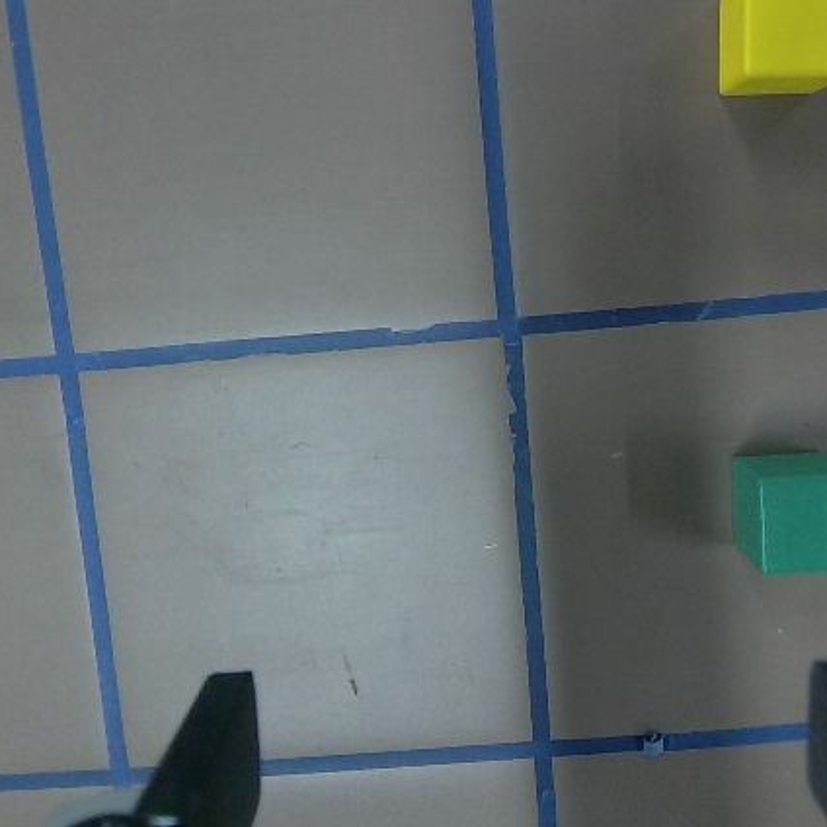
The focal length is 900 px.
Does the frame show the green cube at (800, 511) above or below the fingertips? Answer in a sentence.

In the frame, the green cube at (800, 511) is above the fingertips.

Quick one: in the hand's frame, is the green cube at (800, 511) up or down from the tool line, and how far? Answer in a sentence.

The up/down move of the end effector in its own frame that lines it up with the green cube at (800, 511) is 4.6 centimetres down.

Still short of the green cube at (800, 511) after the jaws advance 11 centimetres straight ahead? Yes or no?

Yes

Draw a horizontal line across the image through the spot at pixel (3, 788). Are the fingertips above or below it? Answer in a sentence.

In the image, the fingertips are above the spot at pixel (3, 788).

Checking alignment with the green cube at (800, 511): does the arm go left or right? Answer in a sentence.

With respect to the fingers, the green cube at (800, 511) is located on the right.

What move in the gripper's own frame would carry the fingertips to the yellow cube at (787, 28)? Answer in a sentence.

Using the gripper's own axes, the move from the fingertips to the yellow cube at (787, 28) is 14.0 centimetres right, 18.3 centimetres up and 27.4 centimetres forward.

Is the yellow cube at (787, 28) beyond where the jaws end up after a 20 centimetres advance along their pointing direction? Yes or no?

Yes

